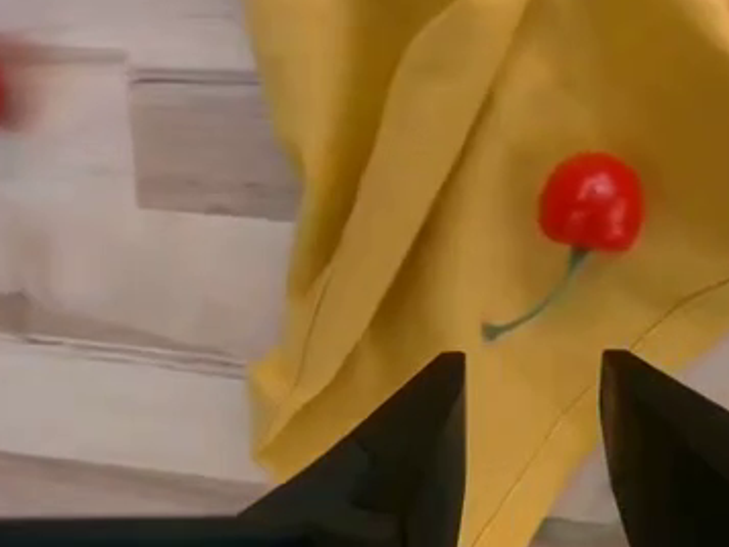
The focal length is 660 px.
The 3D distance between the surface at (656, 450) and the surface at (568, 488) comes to 13.5 centimeters.
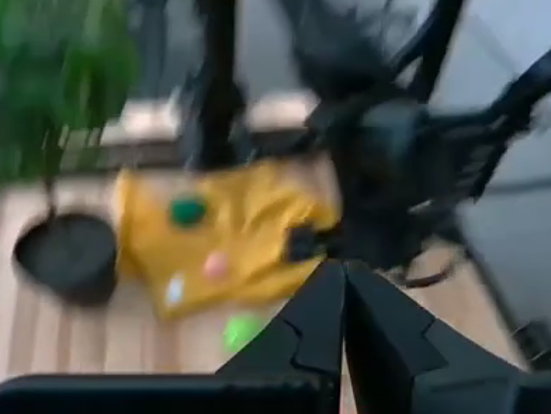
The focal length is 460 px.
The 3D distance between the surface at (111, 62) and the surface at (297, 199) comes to 42.6 centimeters.
